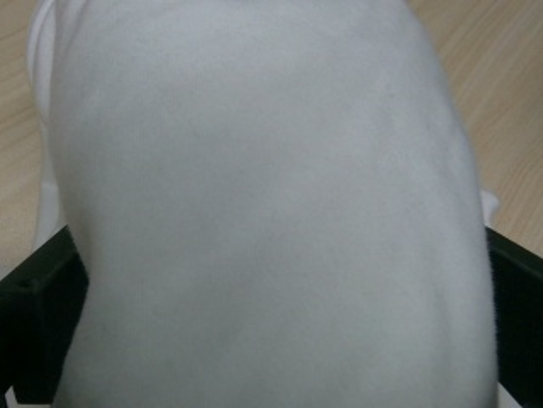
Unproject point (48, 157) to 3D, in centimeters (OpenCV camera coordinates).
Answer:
(-7.9, -1.7, 12.3)

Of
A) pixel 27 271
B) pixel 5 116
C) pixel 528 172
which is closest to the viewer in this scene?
pixel 27 271

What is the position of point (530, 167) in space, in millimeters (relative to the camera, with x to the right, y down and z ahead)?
(116, -17, 177)

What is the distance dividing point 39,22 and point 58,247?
0.12 metres

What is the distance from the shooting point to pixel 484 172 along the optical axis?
0.554ft

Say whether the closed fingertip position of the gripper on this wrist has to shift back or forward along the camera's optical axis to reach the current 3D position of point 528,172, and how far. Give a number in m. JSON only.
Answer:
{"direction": "forward", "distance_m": 0.062}

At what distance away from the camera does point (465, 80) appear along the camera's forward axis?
0.630 ft

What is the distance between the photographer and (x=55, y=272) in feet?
0.20

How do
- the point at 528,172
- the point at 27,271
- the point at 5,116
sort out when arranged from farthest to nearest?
the point at 528,172 → the point at 5,116 → the point at 27,271

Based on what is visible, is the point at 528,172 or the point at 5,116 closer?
the point at 5,116

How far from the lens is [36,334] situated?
59mm

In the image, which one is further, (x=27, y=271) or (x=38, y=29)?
(x=38, y=29)

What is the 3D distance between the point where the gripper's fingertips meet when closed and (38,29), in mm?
123

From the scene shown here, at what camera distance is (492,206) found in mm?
160

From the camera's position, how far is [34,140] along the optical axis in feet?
0.41

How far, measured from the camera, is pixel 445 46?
200 millimetres

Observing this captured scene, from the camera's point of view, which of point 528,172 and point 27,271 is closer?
point 27,271

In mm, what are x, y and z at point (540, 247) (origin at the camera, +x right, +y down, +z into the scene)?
(108, 18, 159)

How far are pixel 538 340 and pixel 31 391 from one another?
3.65 inches

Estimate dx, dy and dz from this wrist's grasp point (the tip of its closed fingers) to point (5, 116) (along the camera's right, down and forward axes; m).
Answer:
(-0.098, -0.039, 0.013)

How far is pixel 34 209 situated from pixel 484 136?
19.0cm

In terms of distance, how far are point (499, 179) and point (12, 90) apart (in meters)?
0.20

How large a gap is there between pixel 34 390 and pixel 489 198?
0.559 feet

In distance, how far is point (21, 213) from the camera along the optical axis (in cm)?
11.4

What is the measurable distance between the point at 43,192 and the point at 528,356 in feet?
0.45

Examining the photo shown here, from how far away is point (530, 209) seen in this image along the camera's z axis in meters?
0.17
